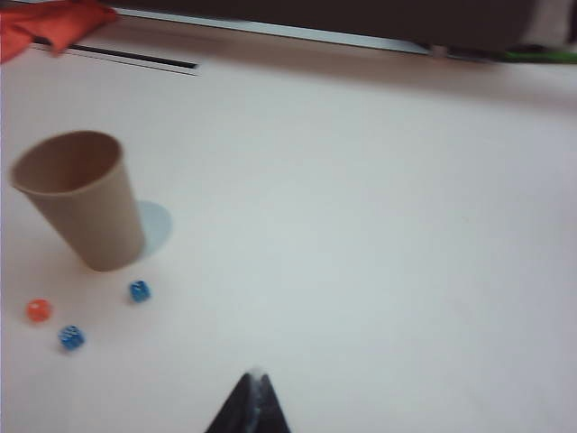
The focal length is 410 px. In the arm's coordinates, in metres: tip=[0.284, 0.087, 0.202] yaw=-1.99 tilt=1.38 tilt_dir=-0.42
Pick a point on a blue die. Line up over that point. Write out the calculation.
Blue die: pixel (70, 337)
Spot straight below the gripper: below the image
Offset right in the image ~ -0.149 m
Offset up in the image ~ 0.104 m
Image right, in the arm's axes = (cos(yaw), sin(yaw)) = (cos(-1.99), sin(-1.99)) = (-0.407, -0.913)
Image up, in the arm's axes = (-sin(yaw), cos(yaw)) = (0.913, -0.407)
Move = offset right * image right + offset up * image up = -0.149 * (-0.407, -0.913) + 0.104 * (0.913, -0.407) = (0.156, 0.094) m
New position = tip + move = (0.284, 0.087) + (0.156, 0.094) = (0.440, 0.181) m
Length of the move = sqrt(0.156**2 + 0.094**2) = 0.182 m
Already lined up (within 0.02 m)? 0.182 >= 0.02, so no
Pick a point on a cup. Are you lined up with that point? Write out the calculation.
Cup: pixel (73, 176)
Spot straight below the gripper: below the image
Offset right in the image ~ -0.173 m
Offset up in the image ~ 0.215 m
Image right, in the arm's axes = (cos(yaw), sin(yaw)) = (cos(-1.99), sin(-1.99)) = (-0.407, -0.913)
Image up, in the arm's axes = (-sin(yaw), cos(yaw)) = (0.913, -0.407)
Move = offset right * image right + offset up * image up = -0.173 * (-0.407, -0.913) + 0.215 * (0.913, -0.407) = (0.267, 0.070) m
New position = tip + move = (0.284, 0.087) + (0.267, 0.070) = (0.551, 0.157) m
Length of the move = sqrt(0.267**2 + 0.070**2) = 0.276 m
Lined up (within 0.02 m)? 0.276 >= 0.02, so no
